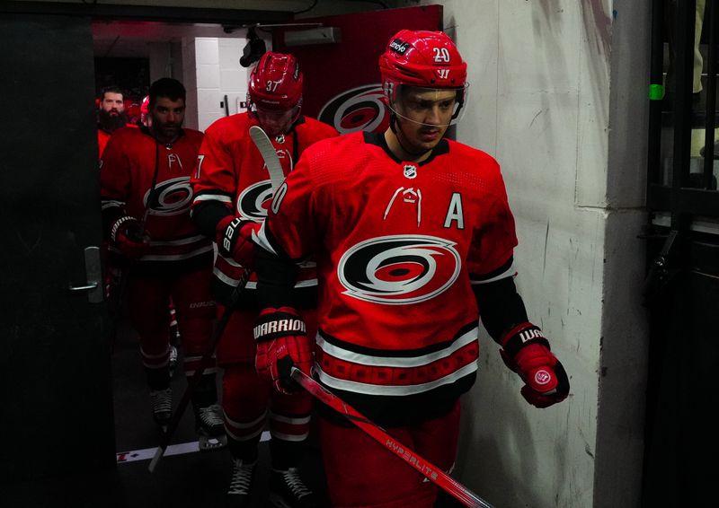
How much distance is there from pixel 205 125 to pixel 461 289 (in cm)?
539

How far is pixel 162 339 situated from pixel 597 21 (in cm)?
267

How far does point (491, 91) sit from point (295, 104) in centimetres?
70

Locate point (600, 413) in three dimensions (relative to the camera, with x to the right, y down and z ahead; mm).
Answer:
(657, 435, 2162)

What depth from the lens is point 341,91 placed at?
3312 mm

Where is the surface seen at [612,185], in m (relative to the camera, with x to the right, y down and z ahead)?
(0.66, -0.18, 2.07)

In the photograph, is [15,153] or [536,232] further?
[15,153]

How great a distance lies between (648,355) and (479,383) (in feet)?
2.75

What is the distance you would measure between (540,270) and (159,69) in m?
7.00

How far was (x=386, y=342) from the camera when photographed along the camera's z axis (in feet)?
6.16

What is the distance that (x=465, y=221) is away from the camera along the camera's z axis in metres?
1.92

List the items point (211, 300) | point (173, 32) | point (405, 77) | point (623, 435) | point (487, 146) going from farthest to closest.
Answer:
1. point (173, 32)
2. point (211, 300)
3. point (487, 146)
4. point (623, 435)
5. point (405, 77)

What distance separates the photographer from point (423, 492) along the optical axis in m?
1.94

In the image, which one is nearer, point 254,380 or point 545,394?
point 545,394

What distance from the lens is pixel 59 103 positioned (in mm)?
3129

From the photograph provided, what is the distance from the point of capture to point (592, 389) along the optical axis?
7.14ft

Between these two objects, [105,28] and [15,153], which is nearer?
[15,153]

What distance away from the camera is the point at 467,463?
300 cm

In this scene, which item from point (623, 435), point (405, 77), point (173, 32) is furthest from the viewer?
point (173, 32)

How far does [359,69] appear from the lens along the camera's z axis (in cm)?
326

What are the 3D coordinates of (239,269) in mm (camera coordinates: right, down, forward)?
(-450, 59, 2977)

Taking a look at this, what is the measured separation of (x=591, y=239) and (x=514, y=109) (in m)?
0.60

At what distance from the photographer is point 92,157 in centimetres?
320
